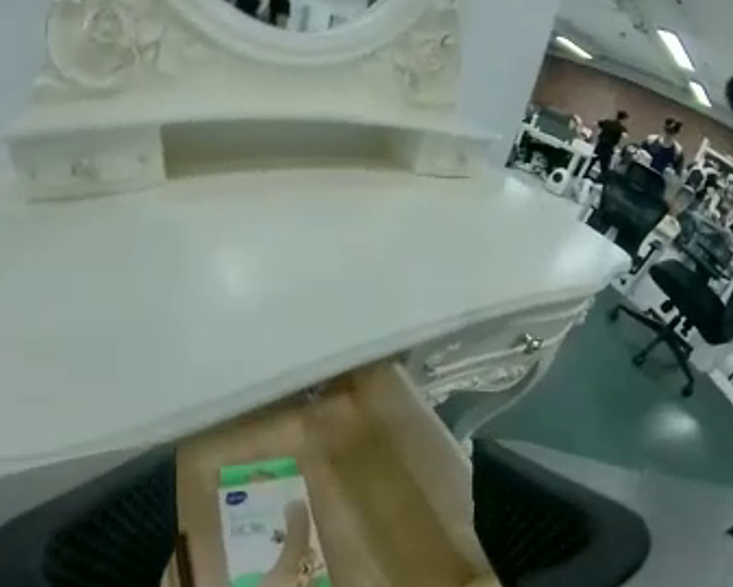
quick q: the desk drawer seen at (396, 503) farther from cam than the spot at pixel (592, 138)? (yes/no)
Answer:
no
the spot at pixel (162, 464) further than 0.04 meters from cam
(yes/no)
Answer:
yes
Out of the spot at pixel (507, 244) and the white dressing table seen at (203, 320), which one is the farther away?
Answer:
spot at pixel (507, 244)
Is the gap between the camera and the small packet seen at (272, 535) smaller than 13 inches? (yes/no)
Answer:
yes
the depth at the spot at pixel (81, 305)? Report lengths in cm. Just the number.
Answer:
21.3
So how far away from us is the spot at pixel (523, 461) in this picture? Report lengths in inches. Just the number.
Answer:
3.8
